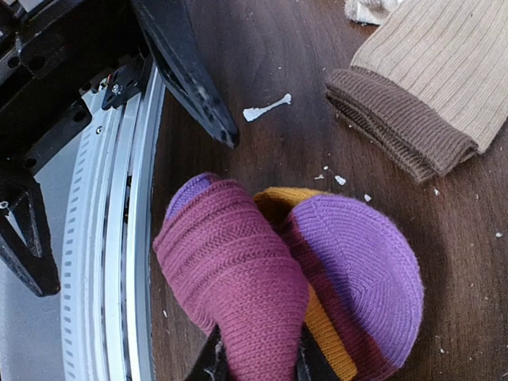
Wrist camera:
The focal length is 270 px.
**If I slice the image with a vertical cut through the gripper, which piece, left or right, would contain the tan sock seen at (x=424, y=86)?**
right

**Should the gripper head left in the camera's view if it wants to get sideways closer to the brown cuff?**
no

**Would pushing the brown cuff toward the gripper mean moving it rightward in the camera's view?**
no

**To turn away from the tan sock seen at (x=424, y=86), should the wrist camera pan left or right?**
left

